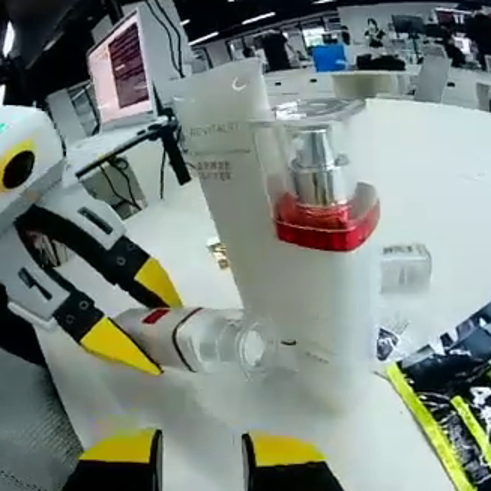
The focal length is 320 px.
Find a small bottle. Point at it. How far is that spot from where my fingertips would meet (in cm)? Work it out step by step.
Where the fingertips would meet: at (232, 421), depth ≈ 12.8 cm
Small bottle: at (191, 340), depth ≈ 14.6 cm
Ahead = object depth - fingertip depth = 14.6 - 12.8 = 1.8 cm
Right of the fingertips ≈ -1.8 cm
Down from the fingertips ≈ -3.3 cm
Distance = √(ahead² + right² + down²) = √(1.8² + (-1.8)² + (-3.3)²) = 4.2 cm
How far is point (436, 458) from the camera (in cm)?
12.4
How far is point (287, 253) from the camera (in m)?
0.12
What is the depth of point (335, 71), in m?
1.89
